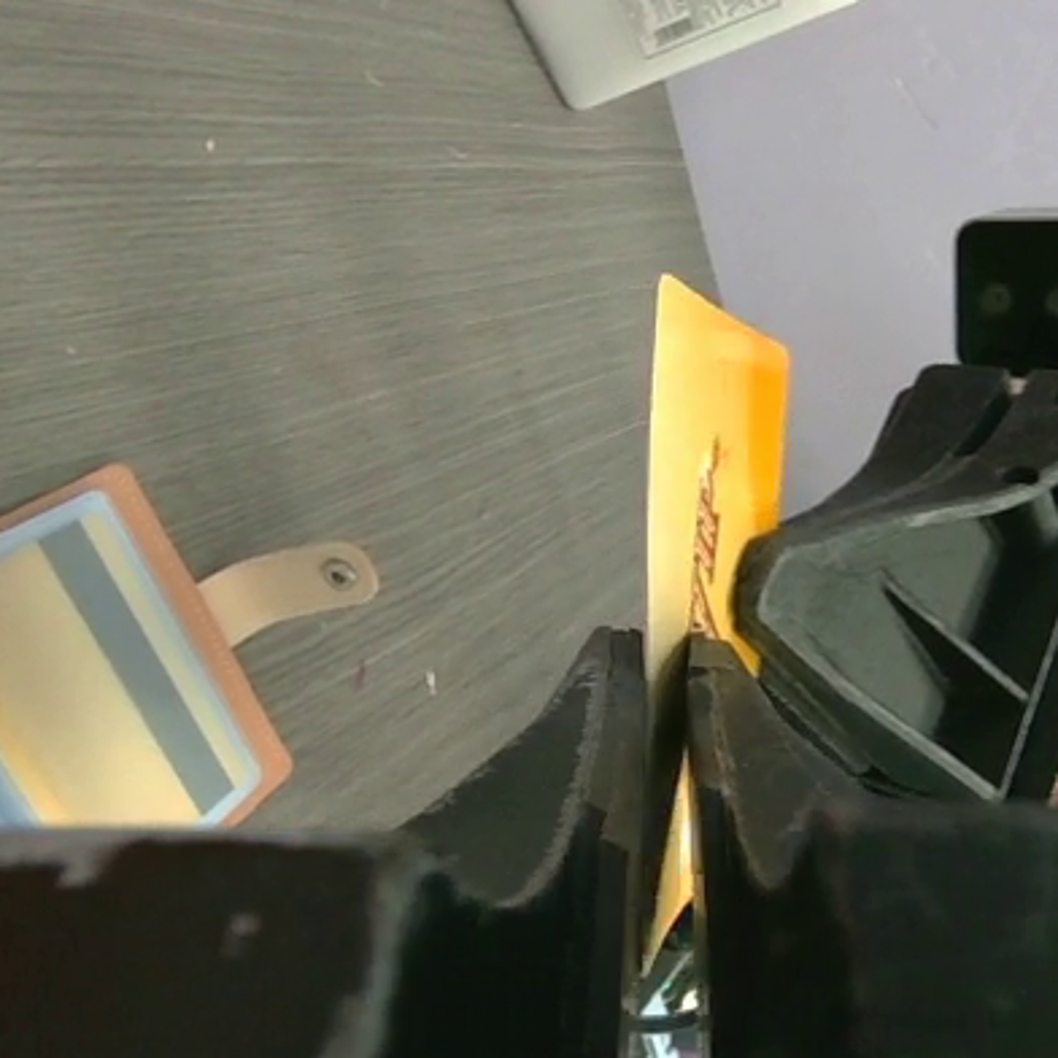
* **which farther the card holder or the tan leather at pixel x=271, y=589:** The tan leather.
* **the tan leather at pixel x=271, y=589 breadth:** 2cm.
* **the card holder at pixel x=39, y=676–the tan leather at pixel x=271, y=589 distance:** 7cm.
